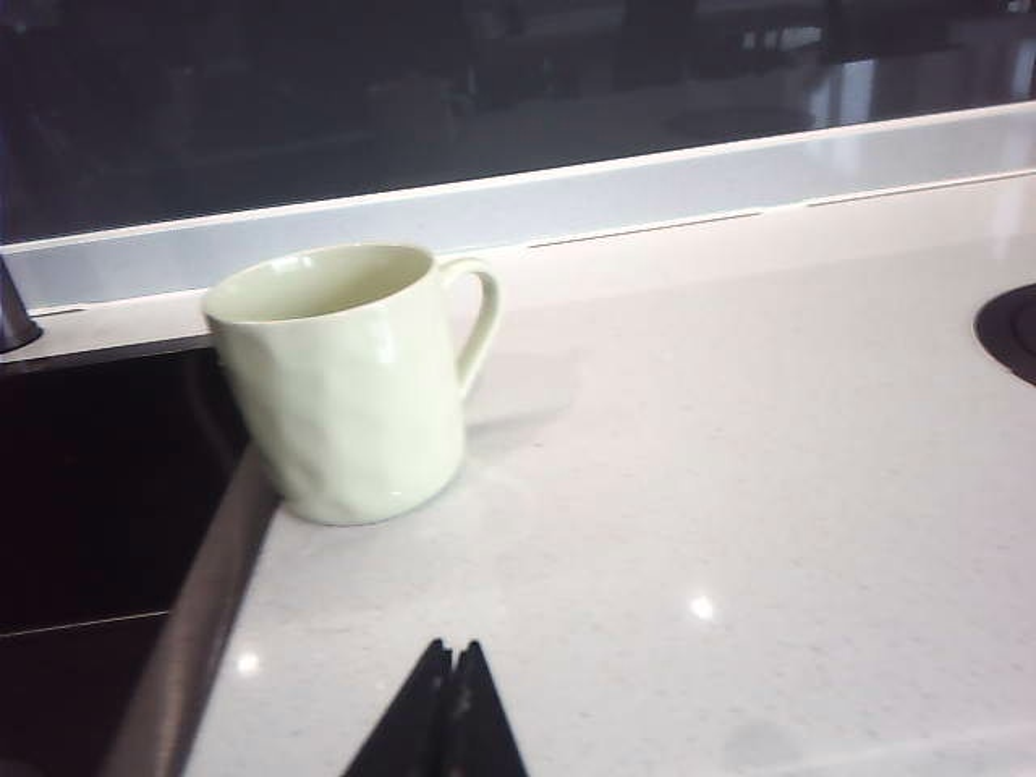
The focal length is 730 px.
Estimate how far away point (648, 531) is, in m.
0.27
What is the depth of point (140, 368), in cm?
46.8
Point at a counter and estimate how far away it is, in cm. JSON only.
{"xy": [729, 486], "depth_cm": 28.8}
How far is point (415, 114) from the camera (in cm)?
56.5
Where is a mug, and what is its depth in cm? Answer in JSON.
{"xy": [348, 381], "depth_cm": 26.1}
